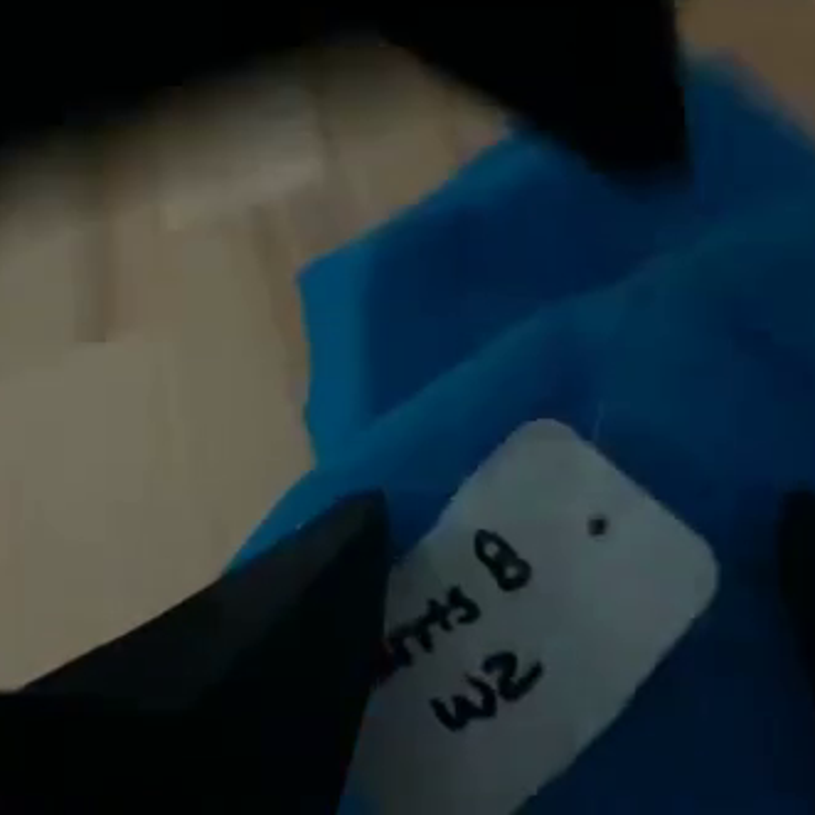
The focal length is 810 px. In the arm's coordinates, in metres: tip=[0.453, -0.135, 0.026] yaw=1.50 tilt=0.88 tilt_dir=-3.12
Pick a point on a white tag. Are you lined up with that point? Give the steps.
White tag: at (555, 582)
Where the gripper would land if it went straight down: (582, 519)
Error right in the image ≈ -0.003 m
Error up in the image ≈ -0.008 m
Image right, in the arm's axes = (cos(yaw), sin(yaw)) = (cos(1.50), sin(1.50)) = (0.071, 0.997)
Image up, in the arm's axes = (-sin(yaw), cos(yaw)) = (-0.997, 0.071)
Move = error right * image right + error up * image up = -0.003 * (0.071, 0.997) + (-0.008) * (-0.997, 0.071) = (0.008, -0.004) m
New position = tip + move = (0.453, -0.135) + (0.008, -0.004) = (0.461, -0.139) m
Distance to move = sqrt(0.008^2 + (-0.004)^2) = 0.009 m
Lined up (within 0.02 m)? 0.009 < 0.02, so yes
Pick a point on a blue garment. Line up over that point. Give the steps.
Blue garment: at (614, 333)
Where the gripper would land if it went straight down: (582, 519)
Error right in the image ≈ 0.007 m
Error up in the image ≈ 0.029 m
Image right, in the arm's axes = (cos(yaw), sin(yaw)) = (cos(1.50), sin(1.50)) = (0.071, 0.997)
Image up, in the arm's axes = (-sin(yaw), cos(yaw)) = (-0.997, 0.071)
Move = error right * image right + error up * image up = 0.007 * (0.071, 0.997) + 0.029 * (-0.997, 0.071) = (-0.028, 0.009) m
New position = tip + move = (0.453, -0.135) + (-0.028, 0.009) = (0.425, -0.126) m
Distance to move = sqrt((-0.028)^2 + 0.009^2) = 0.029 m
Already lined up (within 0.02 m)? 0.029 >= 0.02, so no
